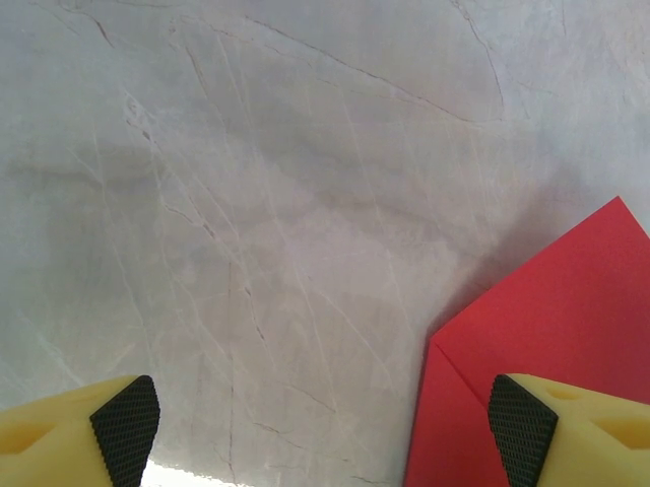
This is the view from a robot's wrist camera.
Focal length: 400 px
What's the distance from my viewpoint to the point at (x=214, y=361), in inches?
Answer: About 5.1 in.
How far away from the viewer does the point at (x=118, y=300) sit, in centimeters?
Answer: About 11.4 cm.
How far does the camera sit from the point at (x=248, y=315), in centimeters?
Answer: About 13.3 cm.
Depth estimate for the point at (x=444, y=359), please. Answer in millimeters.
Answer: About 171 mm.
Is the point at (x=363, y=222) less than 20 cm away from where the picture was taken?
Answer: Yep.
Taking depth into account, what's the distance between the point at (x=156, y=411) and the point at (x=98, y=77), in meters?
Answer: About 0.087 m.
